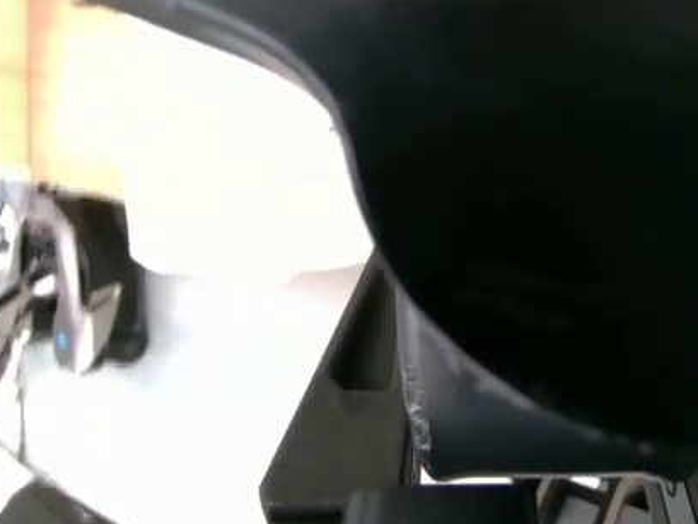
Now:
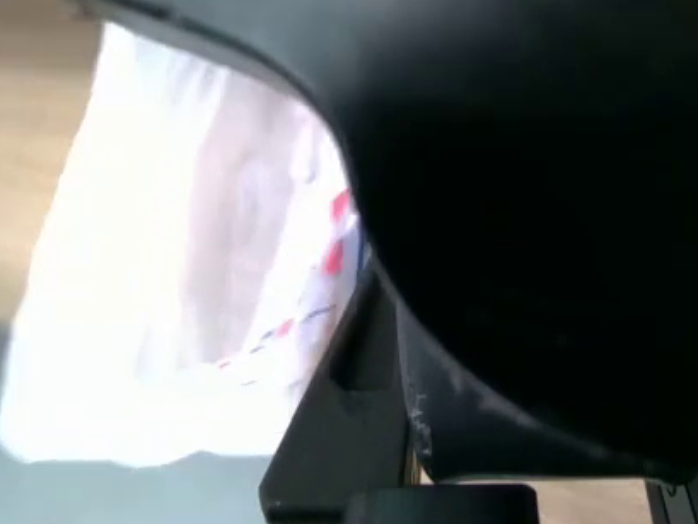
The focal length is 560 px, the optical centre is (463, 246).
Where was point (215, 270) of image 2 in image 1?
[293, 100]
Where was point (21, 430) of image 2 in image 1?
[159, 249]
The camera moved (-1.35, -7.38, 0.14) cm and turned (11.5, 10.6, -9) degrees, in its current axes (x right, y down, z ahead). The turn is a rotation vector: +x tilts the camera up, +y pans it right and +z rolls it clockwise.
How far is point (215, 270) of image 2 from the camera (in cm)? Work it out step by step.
Same point in image 1: (293, 100)
Lens distortion: small
Corrected for the turn = (293, 100) rotated by (-11.5, -10.6, 9) degrees = (199, 176)
Shift in y = 176 − 270 = -94 px
Pixels from centre = 176 − 246 = -70 px
Depth = (focal length × move down − pixels from centre × move ahead) / shift = (560 × (-7.38) − (-70) × 0.14) / (-94) = (-4132.8 − (-9.8)) / (-94) = -4123 / (-94) = 43.9 cm
